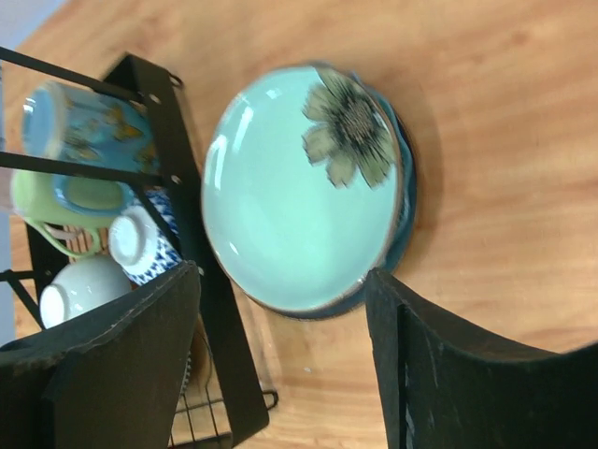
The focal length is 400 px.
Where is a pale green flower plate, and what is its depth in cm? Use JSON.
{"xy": [302, 182], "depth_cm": 33.8}
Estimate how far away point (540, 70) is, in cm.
27.1
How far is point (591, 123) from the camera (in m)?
0.255
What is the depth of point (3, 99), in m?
0.765
